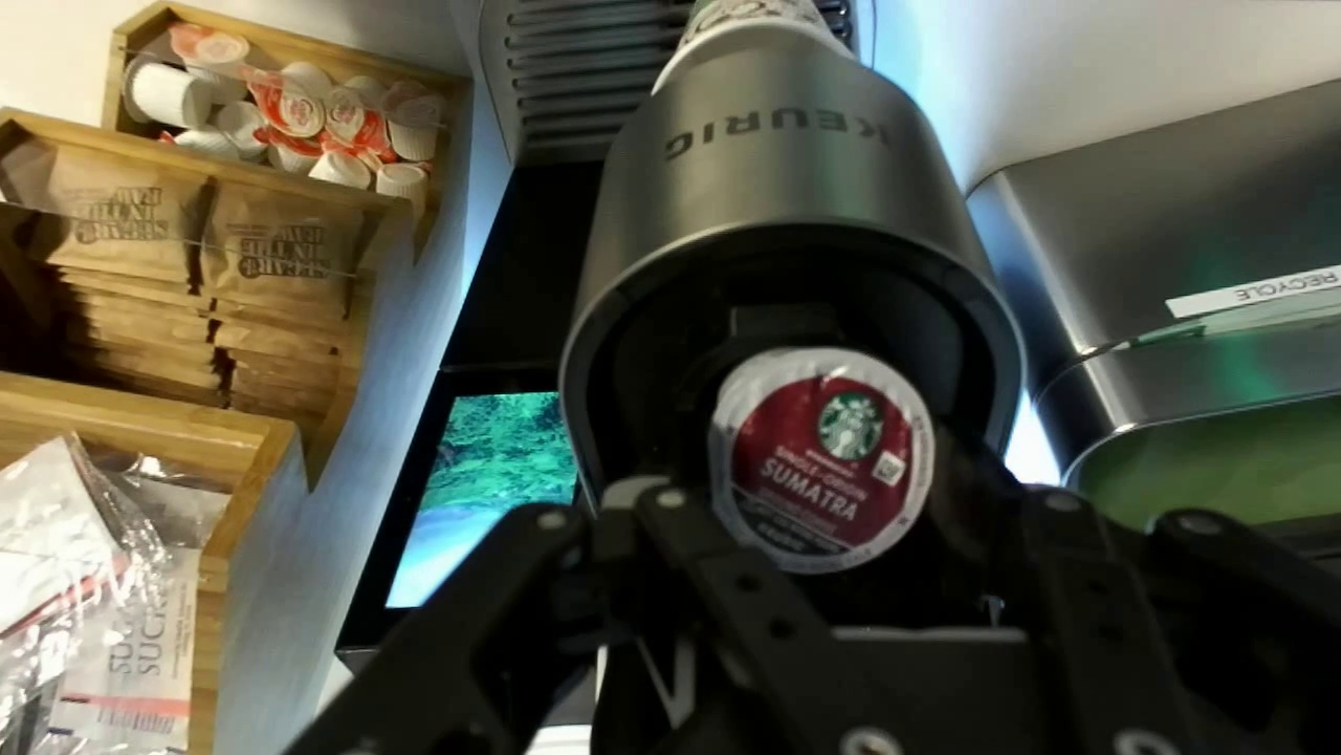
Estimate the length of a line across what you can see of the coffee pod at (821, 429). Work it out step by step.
True span: about 4.6 cm
Edges: (821, 347), (821, 573)
Span in the image = 573 - 347 = 226 px
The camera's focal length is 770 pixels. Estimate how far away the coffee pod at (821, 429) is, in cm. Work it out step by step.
Depth = focal length * true span / span in the image = 770 * 4.6 / 226 = 15.7 cm
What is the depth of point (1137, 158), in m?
0.421
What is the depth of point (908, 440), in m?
0.150
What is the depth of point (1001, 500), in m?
0.131
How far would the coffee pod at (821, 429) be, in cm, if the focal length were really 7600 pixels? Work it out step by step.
Depth = focal length * true span / span in the image = 7600 * 4.6 / 226 = 154.7 cm
